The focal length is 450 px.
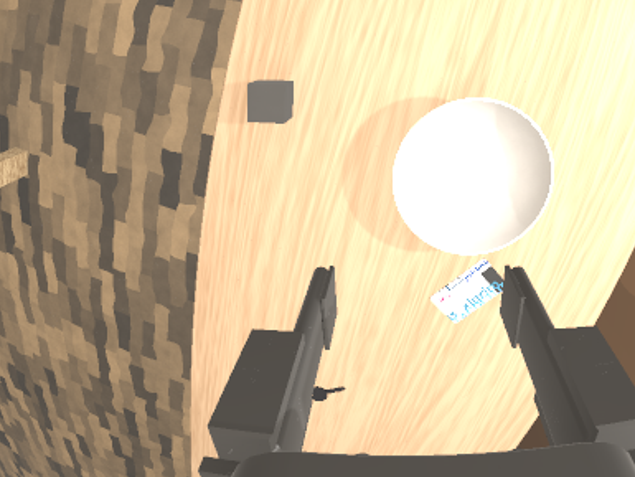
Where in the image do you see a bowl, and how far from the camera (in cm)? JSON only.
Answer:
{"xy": [472, 175], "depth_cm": 46.9}

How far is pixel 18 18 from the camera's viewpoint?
1185 millimetres

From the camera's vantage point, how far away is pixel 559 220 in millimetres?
477

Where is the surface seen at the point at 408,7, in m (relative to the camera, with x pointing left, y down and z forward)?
(-0.087, -0.234, 0.409)

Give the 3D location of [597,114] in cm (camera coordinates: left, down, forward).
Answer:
(-30.8, -13.3, 41.7)

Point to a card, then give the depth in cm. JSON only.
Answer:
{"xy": [469, 291], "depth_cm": 53.5}

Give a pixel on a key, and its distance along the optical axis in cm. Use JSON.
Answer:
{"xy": [324, 393], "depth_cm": 64.1}

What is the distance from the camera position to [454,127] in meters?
0.45

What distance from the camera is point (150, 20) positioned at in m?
1.13

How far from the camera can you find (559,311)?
52.9 centimetres

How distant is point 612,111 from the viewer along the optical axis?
0.41 m

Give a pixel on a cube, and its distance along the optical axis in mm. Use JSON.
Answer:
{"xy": [269, 101], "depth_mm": 436}

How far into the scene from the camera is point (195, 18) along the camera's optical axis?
1110 millimetres

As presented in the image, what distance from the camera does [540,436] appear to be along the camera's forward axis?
1003mm
